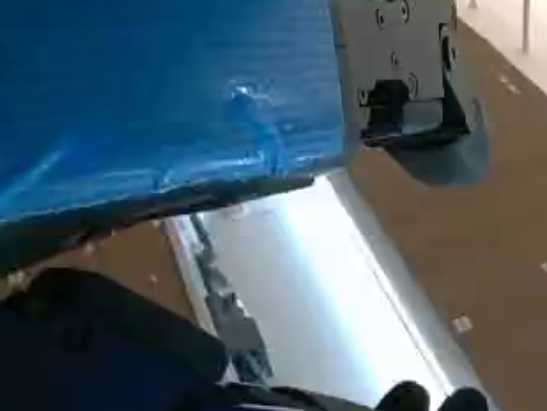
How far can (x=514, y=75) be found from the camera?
310.1 centimetres

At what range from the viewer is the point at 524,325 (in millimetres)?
2231

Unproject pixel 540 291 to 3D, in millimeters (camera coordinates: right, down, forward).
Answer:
(924, 292, 2302)

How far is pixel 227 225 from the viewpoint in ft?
9.488

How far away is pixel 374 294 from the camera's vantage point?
251.9cm

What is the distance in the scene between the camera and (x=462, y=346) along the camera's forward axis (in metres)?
2.229

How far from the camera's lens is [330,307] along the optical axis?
2528mm

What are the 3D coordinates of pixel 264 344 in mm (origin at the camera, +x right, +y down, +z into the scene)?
(-30, 495, 2459)

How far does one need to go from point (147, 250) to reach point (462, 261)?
1.148m

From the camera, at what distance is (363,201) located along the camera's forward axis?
8.997ft

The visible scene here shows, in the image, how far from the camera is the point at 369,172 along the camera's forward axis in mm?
2833

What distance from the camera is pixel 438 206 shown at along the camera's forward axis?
264.6 cm

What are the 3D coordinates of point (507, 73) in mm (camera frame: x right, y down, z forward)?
(1052, -594, 3117)

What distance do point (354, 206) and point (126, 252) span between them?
2.880 feet
